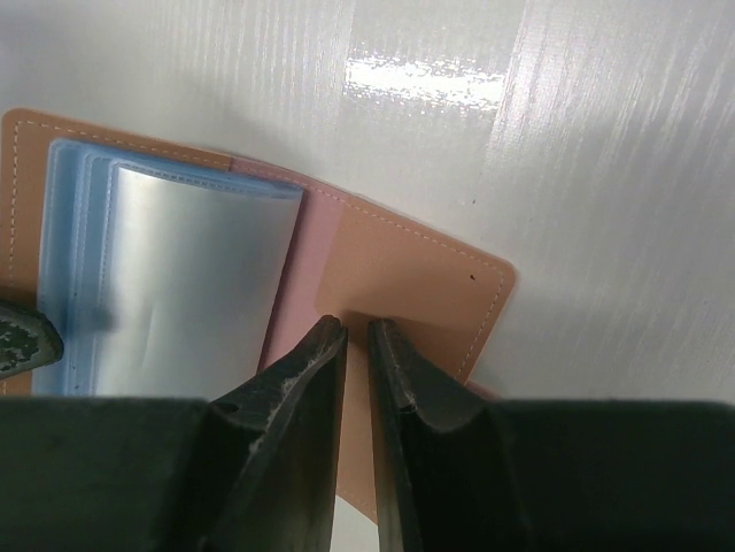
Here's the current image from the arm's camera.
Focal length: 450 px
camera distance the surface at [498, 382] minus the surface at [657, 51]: 3.4 cm
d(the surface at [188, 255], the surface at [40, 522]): 11.8 cm
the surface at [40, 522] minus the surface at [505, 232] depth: -10.6 cm
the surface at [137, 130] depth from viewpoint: 17.1 cm
